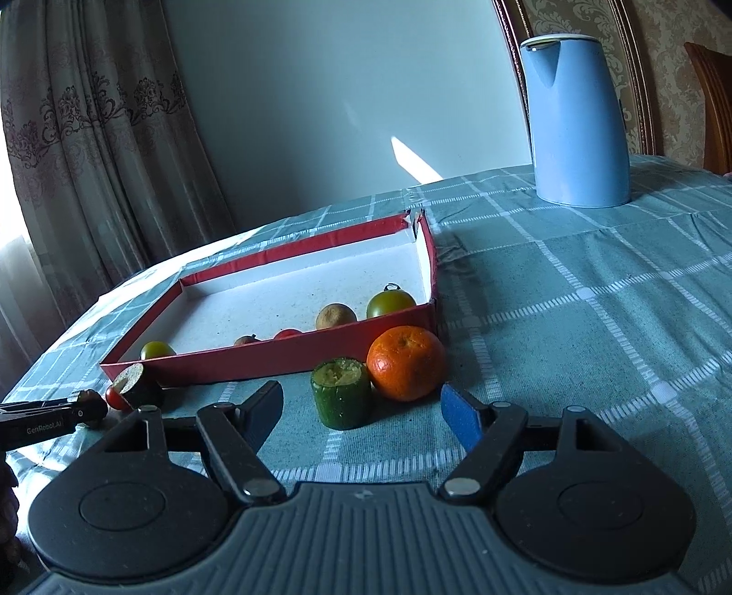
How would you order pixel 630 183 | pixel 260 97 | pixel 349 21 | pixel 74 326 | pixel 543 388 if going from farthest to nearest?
pixel 260 97 > pixel 349 21 > pixel 74 326 > pixel 630 183 > pixel 543 388

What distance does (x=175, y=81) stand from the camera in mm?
1041

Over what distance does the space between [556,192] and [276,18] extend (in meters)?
1.133

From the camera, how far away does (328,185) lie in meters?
1.156

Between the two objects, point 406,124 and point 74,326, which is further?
point 406,124

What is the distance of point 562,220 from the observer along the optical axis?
0.328 meters

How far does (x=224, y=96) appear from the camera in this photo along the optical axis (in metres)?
1.067

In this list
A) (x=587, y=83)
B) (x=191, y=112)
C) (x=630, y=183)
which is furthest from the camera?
(x=191, y=112)

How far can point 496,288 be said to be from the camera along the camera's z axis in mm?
249

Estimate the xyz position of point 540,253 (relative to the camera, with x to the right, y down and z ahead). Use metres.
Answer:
(0.157, -0.047, 0.272)

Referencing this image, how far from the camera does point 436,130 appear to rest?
93.7cm

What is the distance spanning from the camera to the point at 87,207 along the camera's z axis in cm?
76.0

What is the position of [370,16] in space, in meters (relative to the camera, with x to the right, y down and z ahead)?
(0.024, -0.905, 0.787)

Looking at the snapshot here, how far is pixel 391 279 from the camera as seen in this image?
30.5 centimetres

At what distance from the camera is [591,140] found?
1.000 feet

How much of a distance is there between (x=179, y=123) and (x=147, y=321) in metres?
1.203

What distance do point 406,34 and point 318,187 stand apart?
0.623 metres

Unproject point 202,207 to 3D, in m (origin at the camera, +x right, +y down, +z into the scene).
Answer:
(-0.658, -0.405, 1.255)

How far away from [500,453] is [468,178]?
60.2 centimetres

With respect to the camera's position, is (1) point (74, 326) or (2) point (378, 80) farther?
(2) point (378, 80)

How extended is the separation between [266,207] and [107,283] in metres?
0.675

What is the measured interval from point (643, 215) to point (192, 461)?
476 mm
